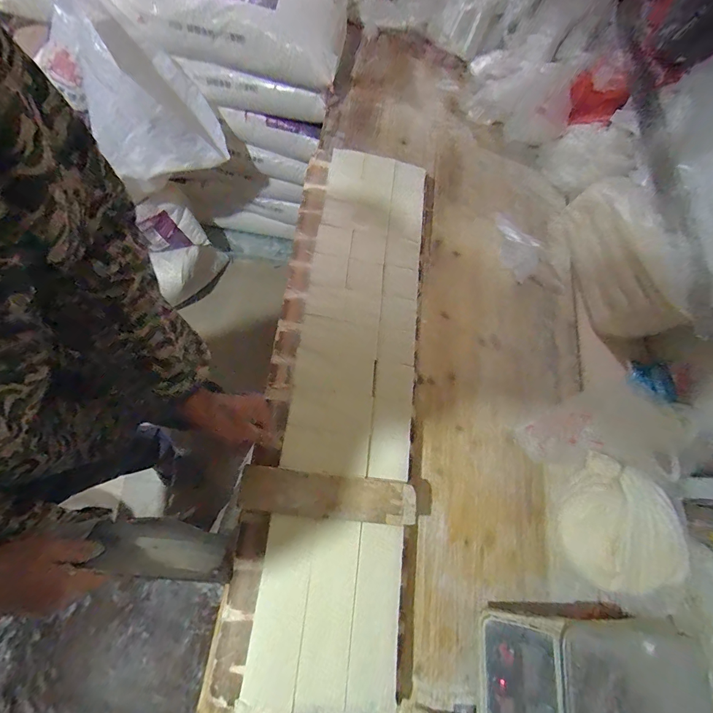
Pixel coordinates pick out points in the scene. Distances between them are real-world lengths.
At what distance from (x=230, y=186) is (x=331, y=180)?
1.863 ft

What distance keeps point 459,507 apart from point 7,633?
88.8 cm

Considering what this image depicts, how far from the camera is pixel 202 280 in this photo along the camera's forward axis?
1.394 meters

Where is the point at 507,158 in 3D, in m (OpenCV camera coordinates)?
(0.390, -0.511, 0.919)

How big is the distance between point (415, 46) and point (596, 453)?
1.077 meters

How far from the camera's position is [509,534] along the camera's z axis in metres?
0.646

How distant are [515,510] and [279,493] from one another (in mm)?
429

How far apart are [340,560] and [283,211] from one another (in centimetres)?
113.4

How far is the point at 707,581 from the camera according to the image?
0.586 metres

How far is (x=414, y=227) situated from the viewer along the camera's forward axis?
737 mm

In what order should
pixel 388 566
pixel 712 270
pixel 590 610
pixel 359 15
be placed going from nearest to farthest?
pixel 388 566, pixel 590 610, pixel 712 270, pixel 359 15

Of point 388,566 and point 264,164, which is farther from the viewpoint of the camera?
point 264,164

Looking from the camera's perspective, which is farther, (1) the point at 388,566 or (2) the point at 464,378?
(2) the point at 464,378

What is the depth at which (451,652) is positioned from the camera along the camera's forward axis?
57.9 centimetres

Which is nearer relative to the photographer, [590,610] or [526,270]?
[590,610]

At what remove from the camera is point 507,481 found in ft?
2.187

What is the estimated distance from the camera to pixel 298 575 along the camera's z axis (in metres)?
0.536

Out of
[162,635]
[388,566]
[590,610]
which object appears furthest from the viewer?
[162,635]

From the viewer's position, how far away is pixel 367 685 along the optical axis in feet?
1.640

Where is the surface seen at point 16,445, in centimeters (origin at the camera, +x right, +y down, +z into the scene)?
(-36.9, 9.6, 38.8)

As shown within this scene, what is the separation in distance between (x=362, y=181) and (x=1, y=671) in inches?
47.97

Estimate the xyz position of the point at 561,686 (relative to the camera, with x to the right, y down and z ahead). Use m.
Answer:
(0.295, 0.476, 0.514)

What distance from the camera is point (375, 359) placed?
65.5 centimetres
